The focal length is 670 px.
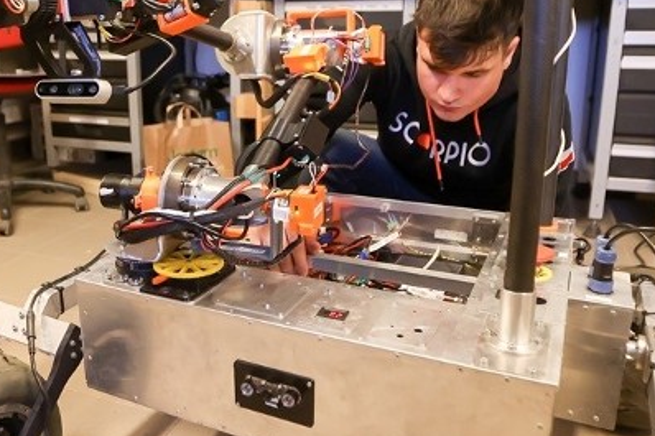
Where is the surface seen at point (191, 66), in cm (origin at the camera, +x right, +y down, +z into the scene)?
(-73, -81, 347)

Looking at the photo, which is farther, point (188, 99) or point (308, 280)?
point (188, 99)

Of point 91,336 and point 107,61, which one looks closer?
point 91,336

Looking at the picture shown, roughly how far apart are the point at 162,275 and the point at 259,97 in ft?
1.51

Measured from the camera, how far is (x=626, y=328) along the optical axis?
0.96m

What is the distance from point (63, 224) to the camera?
2486mm

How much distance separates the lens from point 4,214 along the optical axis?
2357mm

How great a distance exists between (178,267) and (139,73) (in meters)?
2.29

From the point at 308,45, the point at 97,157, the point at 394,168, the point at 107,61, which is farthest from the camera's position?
the point at 97,157

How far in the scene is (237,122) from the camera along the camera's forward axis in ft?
8.67

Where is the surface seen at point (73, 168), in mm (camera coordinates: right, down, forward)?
(-1305, -253, 3268)

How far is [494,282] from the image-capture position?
2.96 feet

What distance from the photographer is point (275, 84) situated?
1.11 meters

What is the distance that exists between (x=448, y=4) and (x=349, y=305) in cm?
68

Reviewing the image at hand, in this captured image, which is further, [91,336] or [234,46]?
[234,46]

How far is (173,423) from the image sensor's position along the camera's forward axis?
1.31 m

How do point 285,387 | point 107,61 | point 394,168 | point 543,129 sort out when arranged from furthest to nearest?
point 107,61
point 394,168
point 285,387
point 543,129

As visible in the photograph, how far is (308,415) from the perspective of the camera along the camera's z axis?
751 millimetres

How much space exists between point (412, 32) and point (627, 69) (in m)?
1.04

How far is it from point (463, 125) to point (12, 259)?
1.49 m

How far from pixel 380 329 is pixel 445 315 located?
82 millimetres

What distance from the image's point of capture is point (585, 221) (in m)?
2.50

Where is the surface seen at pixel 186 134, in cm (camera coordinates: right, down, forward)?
(-59, -35, 270)
